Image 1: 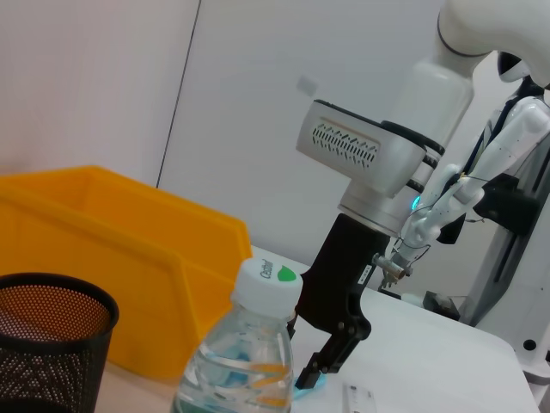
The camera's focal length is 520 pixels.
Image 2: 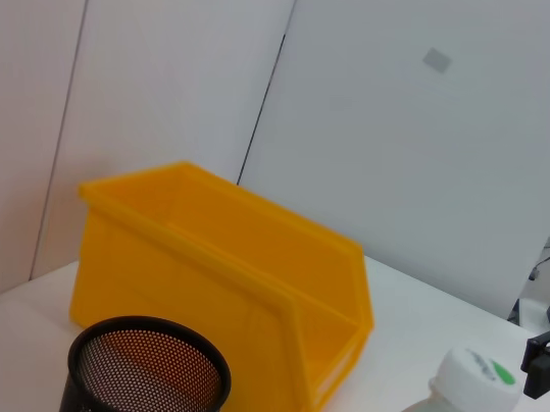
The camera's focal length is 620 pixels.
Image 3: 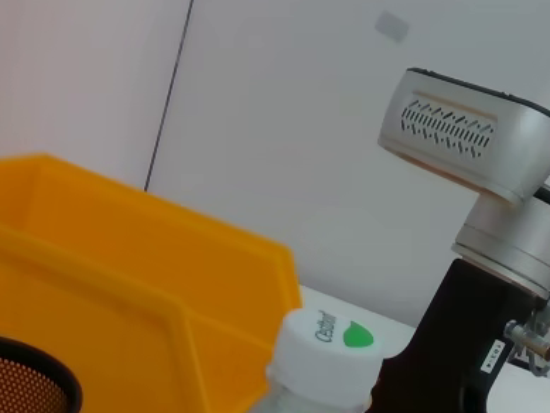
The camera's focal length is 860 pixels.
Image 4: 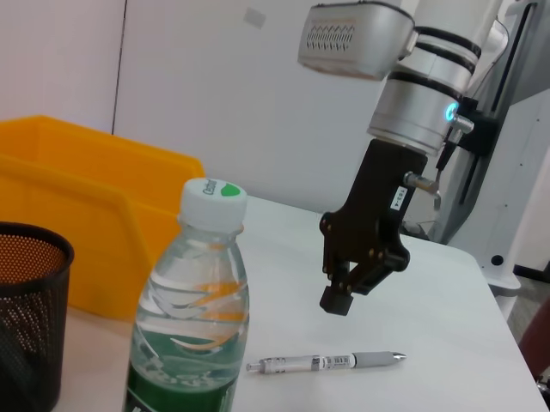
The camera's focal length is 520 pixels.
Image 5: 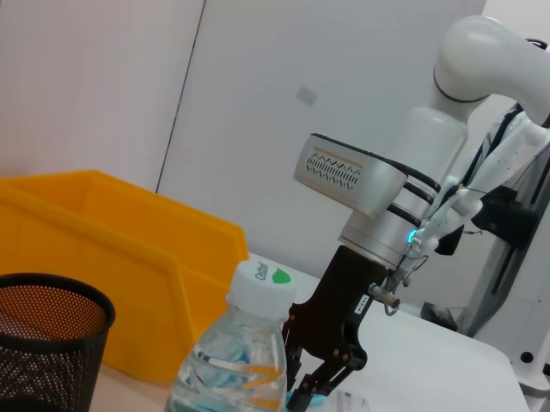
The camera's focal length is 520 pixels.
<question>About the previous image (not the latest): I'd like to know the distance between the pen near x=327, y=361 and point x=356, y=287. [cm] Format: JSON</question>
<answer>{"estimate_cm": 7.8}</answer>
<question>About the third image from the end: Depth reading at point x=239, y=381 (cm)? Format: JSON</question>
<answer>{"estimate_cm": 53.8}</answer>
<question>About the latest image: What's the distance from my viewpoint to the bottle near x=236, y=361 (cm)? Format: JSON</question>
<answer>{"estimate_cm": 24.9}</answer>
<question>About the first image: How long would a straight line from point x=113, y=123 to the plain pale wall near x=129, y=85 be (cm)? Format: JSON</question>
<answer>{"estimate_cm": 5.5}</answer>
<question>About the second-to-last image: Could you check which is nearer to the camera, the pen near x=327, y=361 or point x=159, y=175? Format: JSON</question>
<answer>{"estimate": "pen near x=327, y=361"}</answer>
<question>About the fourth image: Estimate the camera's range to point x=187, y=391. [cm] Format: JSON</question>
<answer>{"estimate_cm": 25.5}</answer>
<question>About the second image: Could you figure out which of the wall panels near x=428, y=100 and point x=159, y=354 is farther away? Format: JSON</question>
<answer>{"estimate": "wall panels near x=428, y=100"}</answer>
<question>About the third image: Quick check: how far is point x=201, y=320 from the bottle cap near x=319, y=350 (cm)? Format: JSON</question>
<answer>{"estimate_cm": 31.5}</answer>
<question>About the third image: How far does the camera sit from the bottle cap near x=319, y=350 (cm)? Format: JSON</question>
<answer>{"estimate_cm": 23.8}</answer>
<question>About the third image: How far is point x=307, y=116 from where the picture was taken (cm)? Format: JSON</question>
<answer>{"estimate_cm": 84.8}</answer>
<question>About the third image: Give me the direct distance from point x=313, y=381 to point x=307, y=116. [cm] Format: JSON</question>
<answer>{"estimate_cm": 62.4}</answer>
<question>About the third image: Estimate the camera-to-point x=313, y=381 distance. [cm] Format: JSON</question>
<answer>{"estimate_cm": 24.0}</answer>
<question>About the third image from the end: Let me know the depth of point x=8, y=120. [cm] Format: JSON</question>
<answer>{"estimate_cm": 64.2}</answer>
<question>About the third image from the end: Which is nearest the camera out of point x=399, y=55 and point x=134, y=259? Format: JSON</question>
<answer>{"estimate": "point x=134, y=259"}</answer>
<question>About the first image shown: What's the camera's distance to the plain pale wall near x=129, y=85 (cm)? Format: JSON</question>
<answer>{"estimate_cm": 70.3}</answer>
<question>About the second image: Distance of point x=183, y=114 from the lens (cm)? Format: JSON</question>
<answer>{"estimate_cm": 66.3}</answer>
